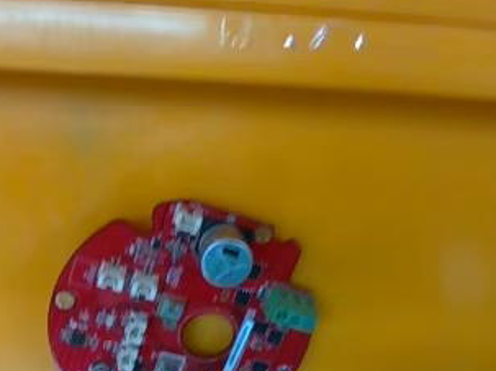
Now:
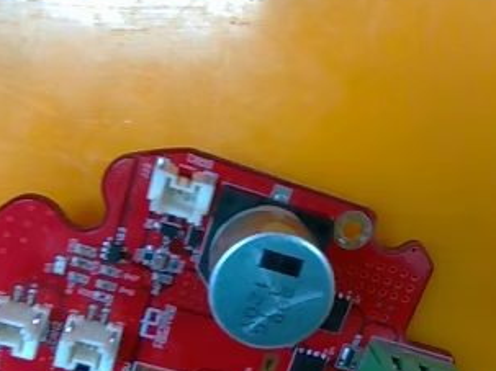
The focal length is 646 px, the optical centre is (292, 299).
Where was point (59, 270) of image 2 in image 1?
[131, 251]
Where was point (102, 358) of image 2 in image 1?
[151, 291]
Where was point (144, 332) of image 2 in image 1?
[168, 280]
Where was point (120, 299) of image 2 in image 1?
[157, 265]
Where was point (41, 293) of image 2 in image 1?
[122, 261]
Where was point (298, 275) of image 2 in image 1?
[237, 257]
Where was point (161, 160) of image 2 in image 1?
[179, 204]
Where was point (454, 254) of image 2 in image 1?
[311, 244]
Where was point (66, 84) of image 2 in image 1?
[131, 165]
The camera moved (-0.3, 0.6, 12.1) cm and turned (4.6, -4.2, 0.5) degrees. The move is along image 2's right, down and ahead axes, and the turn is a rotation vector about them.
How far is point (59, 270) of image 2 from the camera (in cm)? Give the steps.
In image 1: (131, 251)
Lens distortion: small
With the camera's turn undone = (131, 251) rotated by (-4.6, 4.2, -0.5) degrees = (181, 304)
Shift in x = 181 − 59 = 122 px
Pixels from centre = 181 − 292 = -111 px
Depth = (focal length × move right − pixels from centre × move ahead) ÷ shift = (646 × (-0.3) − (-111) × 12.1) ÷ 122 = (-193.8 − (-1343.1)) ÷ 122 = 1149.3 ÷ 122 = 9.4 cm
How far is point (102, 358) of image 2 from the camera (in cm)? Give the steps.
In image 1: (151, 291)
Lens distortion: small
With the camera's turn undone = (151, 291) rotated by (-4.6, 4.2, -0.5) degrees = (200, 344)
Shift in x = 200 − 102 = 98 px
Pixels from centre = 200 − 292 = -92 px
Depth = (focal length × move right − pixels from centre × move ahead) ÷ shift = (646 × (-0.3) − (-92) × 12.1) ÷ 98 = (-193.8 − (-1113.2)) ÷ 98 = 919.4 ÷ 98 = 9.4 cm
